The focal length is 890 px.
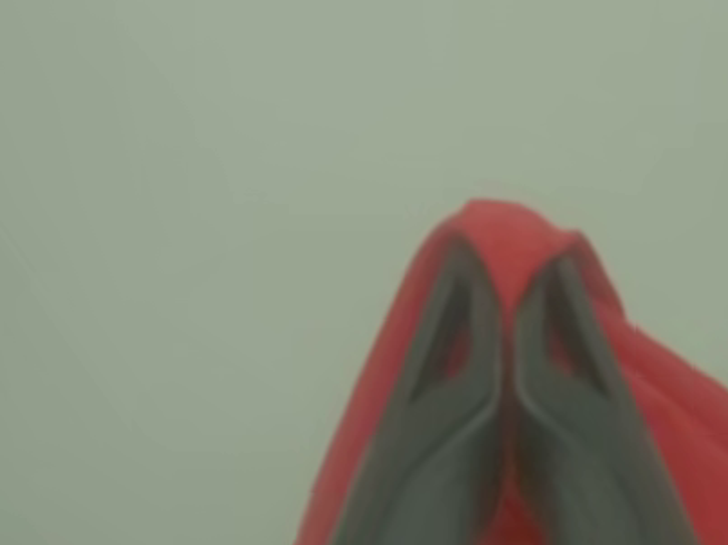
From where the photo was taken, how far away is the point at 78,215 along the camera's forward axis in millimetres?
562

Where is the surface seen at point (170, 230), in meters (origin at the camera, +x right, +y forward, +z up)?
(-0.119, 0.582, 0.028)

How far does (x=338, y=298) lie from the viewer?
0.634 metres

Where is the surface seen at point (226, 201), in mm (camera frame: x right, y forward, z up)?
(-87, 590, 47)

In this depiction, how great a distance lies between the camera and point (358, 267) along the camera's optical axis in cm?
63.4

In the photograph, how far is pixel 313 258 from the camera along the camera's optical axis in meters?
0.621

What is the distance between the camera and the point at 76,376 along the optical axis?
583mm

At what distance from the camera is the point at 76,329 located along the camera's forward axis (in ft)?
1.893

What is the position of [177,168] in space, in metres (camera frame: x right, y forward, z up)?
(-0.115, 0.574, 0.066)

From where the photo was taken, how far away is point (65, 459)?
0.593 meters

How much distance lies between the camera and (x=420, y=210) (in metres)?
0.635

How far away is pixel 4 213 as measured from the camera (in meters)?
0.547
